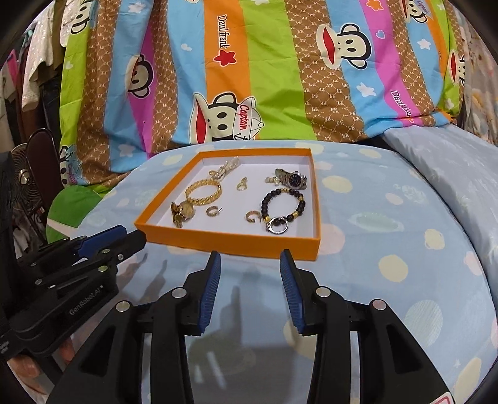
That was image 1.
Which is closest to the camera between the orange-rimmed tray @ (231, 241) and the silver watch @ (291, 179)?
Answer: The orange-rimmed tray
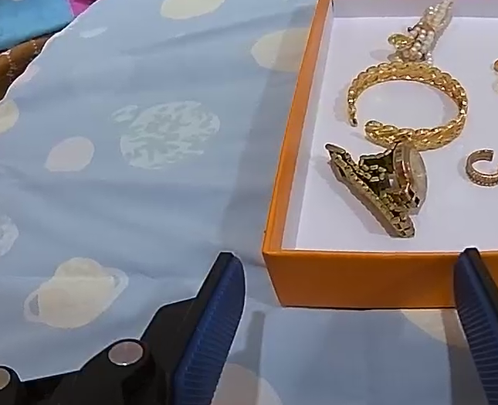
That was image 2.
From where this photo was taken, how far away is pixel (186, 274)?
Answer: 6.9 in
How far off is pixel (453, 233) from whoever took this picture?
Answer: 6.3 in
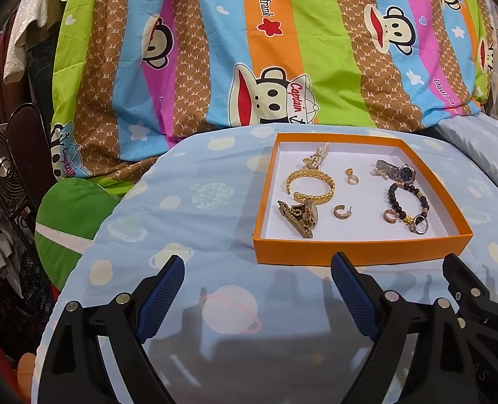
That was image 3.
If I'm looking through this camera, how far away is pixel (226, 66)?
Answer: 16.8 in
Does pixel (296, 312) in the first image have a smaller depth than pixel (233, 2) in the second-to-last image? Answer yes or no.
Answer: Yes
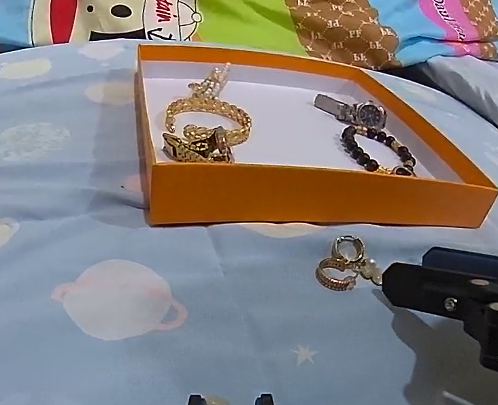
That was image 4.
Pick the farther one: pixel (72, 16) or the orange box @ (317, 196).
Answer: Pixel (72, 16)
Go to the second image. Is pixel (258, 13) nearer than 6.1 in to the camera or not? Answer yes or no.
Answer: No
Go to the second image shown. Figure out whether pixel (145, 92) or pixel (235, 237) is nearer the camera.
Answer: Pixel (235, 237)
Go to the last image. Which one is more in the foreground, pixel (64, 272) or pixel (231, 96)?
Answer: Pixel (64, 272)
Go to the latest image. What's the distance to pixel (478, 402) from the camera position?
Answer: 5.5 in
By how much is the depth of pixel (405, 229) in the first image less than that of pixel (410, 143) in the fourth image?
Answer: 5.4 in
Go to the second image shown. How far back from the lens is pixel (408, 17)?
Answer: 10.3 in
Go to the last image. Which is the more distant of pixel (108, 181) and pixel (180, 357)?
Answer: Pixel (108, 181)
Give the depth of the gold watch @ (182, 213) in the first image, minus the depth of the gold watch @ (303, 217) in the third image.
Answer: 2.0 in
